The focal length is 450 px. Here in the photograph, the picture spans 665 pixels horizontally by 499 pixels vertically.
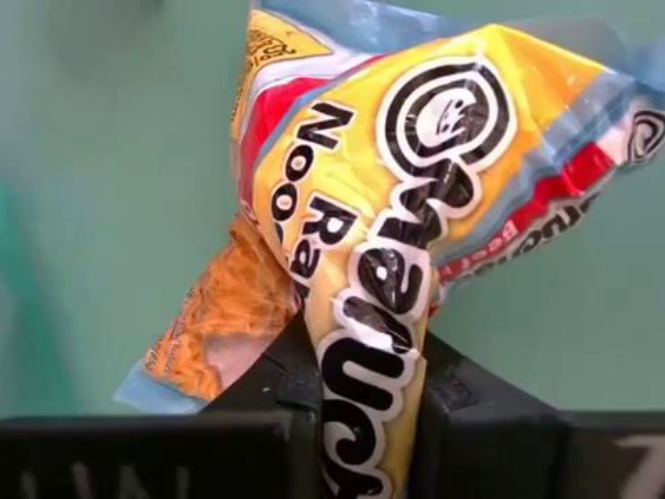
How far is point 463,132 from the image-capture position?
0.239 ft

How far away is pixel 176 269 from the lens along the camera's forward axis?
0.656 feet

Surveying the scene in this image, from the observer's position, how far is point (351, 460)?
0.234ft

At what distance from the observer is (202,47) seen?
0.601ft

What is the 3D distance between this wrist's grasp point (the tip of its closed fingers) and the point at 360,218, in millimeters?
44

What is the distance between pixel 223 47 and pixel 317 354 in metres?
0.149

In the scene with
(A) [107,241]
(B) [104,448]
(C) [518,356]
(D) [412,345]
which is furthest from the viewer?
(A) [107,241]

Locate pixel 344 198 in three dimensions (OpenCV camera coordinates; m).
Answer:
(0.002, -0.008, 0.074)

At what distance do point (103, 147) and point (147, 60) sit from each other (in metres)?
0.049

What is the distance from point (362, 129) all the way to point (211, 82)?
0.417ft

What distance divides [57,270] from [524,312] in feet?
0.760

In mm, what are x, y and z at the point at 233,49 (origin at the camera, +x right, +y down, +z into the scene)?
(-39, -79, 177)

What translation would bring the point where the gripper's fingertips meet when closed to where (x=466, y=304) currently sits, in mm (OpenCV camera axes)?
(36, -2, 35)

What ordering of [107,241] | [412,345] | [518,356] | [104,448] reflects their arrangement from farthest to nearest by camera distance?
[107,241] > [518,356] > [412,345] > [104,448]

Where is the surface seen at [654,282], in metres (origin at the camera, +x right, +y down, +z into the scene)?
(0.086, 0.009, 0.122)

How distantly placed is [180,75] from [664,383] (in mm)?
200

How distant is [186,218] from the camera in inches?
7.67

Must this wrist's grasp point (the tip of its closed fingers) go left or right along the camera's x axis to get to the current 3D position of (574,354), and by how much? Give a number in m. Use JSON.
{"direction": "right", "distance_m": 0.063}

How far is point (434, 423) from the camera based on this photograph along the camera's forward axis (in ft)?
0.219

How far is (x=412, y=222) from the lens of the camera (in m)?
0.071

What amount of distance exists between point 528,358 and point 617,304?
2.9cm

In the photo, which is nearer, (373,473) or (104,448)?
(104,448)

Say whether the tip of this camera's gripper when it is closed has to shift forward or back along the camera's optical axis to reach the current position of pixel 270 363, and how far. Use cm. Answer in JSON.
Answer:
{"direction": "back", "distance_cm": 3.8}

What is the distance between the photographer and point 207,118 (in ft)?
0.607

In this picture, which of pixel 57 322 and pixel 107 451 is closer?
pixel 107 451

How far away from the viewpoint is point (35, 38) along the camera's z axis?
0.232 m
